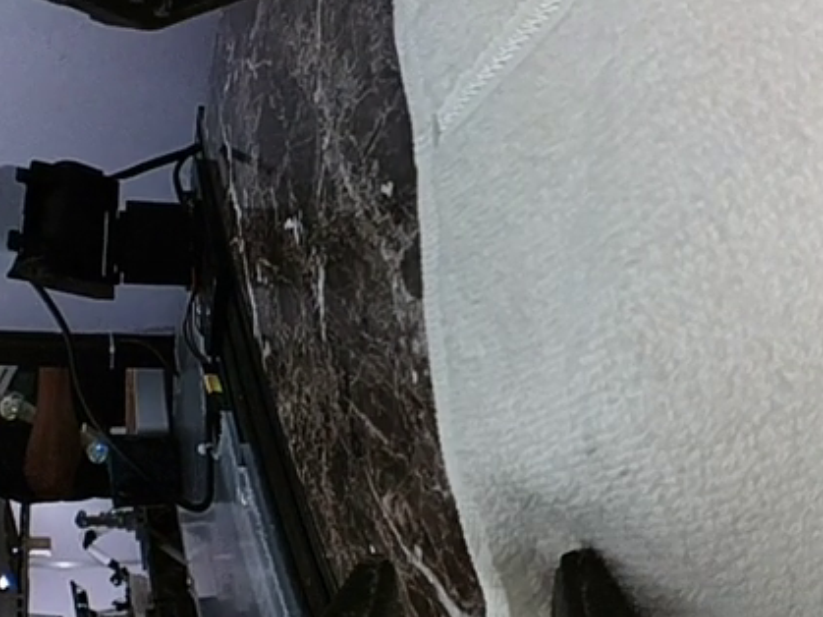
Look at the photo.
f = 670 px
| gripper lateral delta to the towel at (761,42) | Right: 35 millimetres |
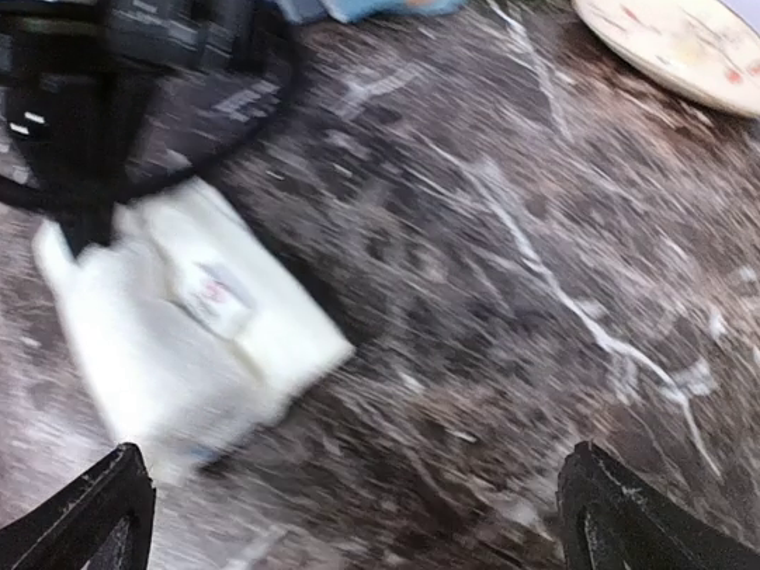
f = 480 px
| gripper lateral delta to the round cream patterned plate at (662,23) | Right: 264 millimetres |
